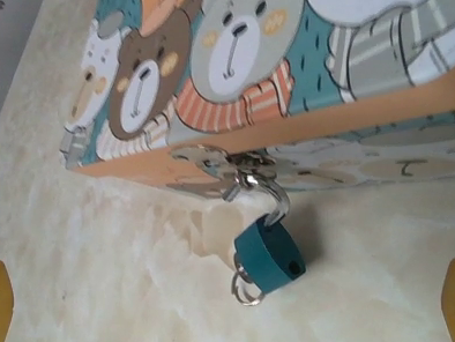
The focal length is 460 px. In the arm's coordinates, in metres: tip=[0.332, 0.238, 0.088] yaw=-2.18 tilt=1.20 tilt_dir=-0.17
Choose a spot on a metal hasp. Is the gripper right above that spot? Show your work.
Metal hasp: pixel (237, 169)
Spot straight below the gripper: (413, 314)
Gap right in the image ≈ -0.024 m
Gap up in the image ≈ 0.042 m
Image right, in the arm's axes = (cos(yaw), sin(yaw)) = (cos(-2.18), sin(-2.18)) = (-0.572, -0.820)
Image up, in the arm's axes = (-sin(yaw), cos(yaw)) = (0.820, -0.572)
Move = gap right × image right + gap up × image up = -0.024 × (-0.572, -0.820) + 0.042 × (0.820, -0.572) = (0.048, -0.004) m
New position = tip + move = (0.332, 0.238) + (0.048, -0.004) = (0.380, 0.234) m
Length of the move = √(0.048² + (-0.004)²) = 0.048 m
Lined up (within 0.02 m)? 0.048 ≥ 0.02, so no
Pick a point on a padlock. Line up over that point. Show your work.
Padlock: pixel (268, 253)
Spot straight below the gripper: (413, 314)
Gap right in the image ≈ -0.034 m
Gap up in the image ≈ 0.021 m
Image right, in the arm's axes = (cos(yaw), sin(yaw)) = (cos(-2.18), sin(-2.18)) = (-0.572, -0.820)
Image up, in the arm's axes = (-sin(yaw), cos(yaw)) = (0.820, -0.572)
Move = gap right × image right + gap up × image up = -0.034 × (-0.572, -0.820) + 0.021 × (0.820, -0.572) = (0.037, 0.016) m
New position = tip + move = (0.332, 0.238) + (0.037, 0.016) = (0.369, 0.254) m
Length of the move = √(0.037² + 0.016²) = 0.040 m
Lined up before the move (within 0.02 m)? 0.040 ≥ 0.02, so no
